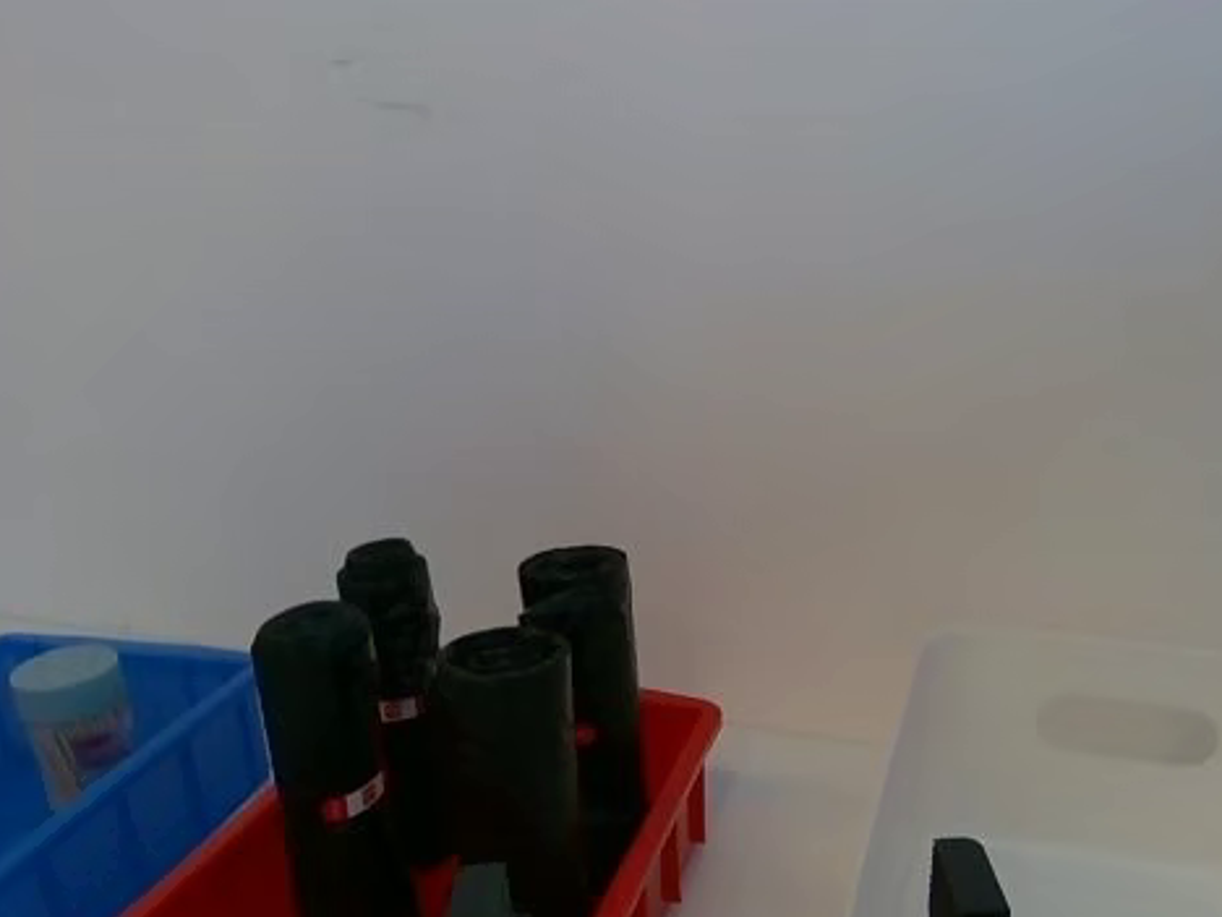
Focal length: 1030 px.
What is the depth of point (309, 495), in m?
0.651
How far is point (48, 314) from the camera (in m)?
0.651
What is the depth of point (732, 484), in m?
0.567
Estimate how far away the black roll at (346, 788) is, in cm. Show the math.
True span ≈ 3.9 cm
Edges: (280, 800), (385, 782)
Span in pixels = √((385 − 280)² + (800 − 782)²) = 107 px
Distance from the camera = focal length × true span / span in pixels = 1030 × 3.9 / 107 = 37.5 cm
